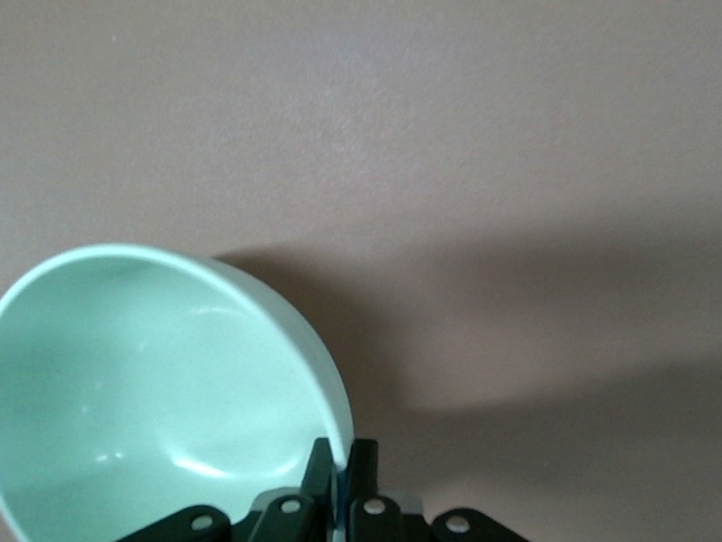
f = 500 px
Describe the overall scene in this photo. A black gripper is pinching the rim of a smooth, glossy, pale green bowl. Behind it is a plain greyish-brown surface, with soft dark shadows falling across the right side.
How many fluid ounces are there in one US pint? There are 16 US fluid ounces in one US pint.
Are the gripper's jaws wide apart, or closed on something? The jaws are closed on the rim of a bowl.
Estimate the distance from the camera to the spot at pixel (140, 230). Estimated at 21.4 cm.
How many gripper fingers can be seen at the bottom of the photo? Two fingers
